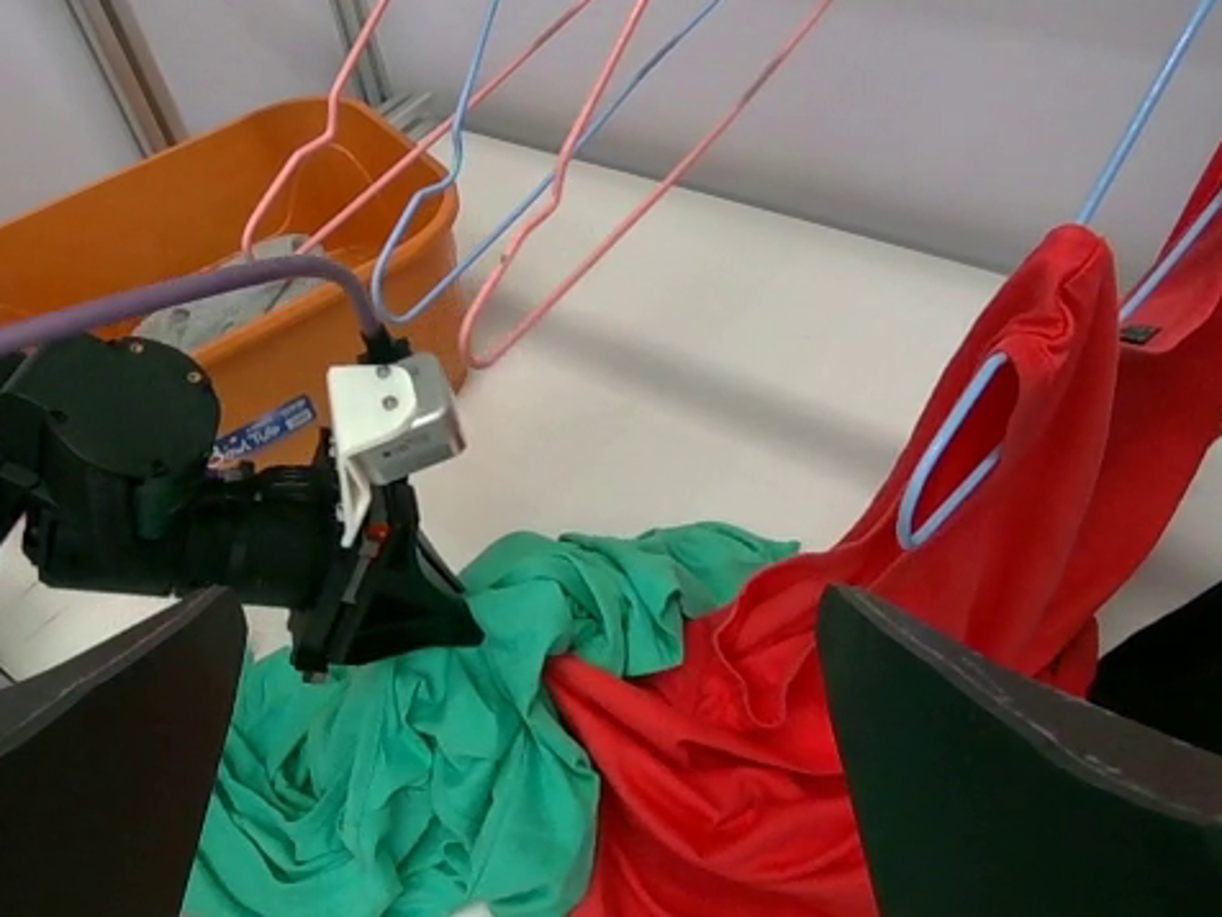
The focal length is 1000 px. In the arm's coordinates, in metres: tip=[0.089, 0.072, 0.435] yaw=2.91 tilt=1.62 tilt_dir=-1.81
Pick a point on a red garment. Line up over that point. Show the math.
Red garment: at (727, 897)
Where the gripper would land: below the picture
Error right in the picture ~ 0.041 m
Error up in the picture ~ 0.098 m
Picture right, in the arm's axes = (cos(yaw), sin(yaw)) = (cos(2.91), sin(2.91)) = (-0.973, 0.230)
Picture up, in the arm's axes = (-sin(yaw), cos(yaw)) = (-0.230, -0.973)
Move = error right * picture right + error up * picture up = 0.041 * (-0.973, 0.230) + 0.098 * (-0.230, -0.973) = (-0.062, -0.086) m
Target = tip + move = (0.089, 0.072) + (-0.062, -0.086) = (0.027, -0.014) m
Length of the move = sqrt((-0.062)**2 + (-0.086)**2) = 0.106 m
Already lined up (within 0.02 m)? 0.106 >= 0.02, so no
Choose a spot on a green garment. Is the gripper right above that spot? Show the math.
Green garment: at (404, 789)
Where the gripper would land: below the picture
Error right in the picture ~ -0.115 m
Error up in the picture ~ 0.139 m
Picture right, in the arm's axes = (cos(yaw), sin(yaw)) = (cos(2.91), sin(2.91)) = (-0.973, 0.230)
Picture up, in the arm's axes = (-sin(yaw), cos(yaw)) = (-0.230, -0.973)
Move = error right * picture right + error up * picture up = -0.115 * (-0.973, 0.230) + 0.139 * (-0.230, -0.973) = (0.080, -0.162) m
Target = tip + move = (0.089, 0.072) + (0.080, -0.162) = (0.169, -0.090) m
Length of the move = sqrt(0.080**2 + (-0.162)**2) = 0.181 m
Lined up (within 0.02 m)? 0.181 >= 0.02, so no
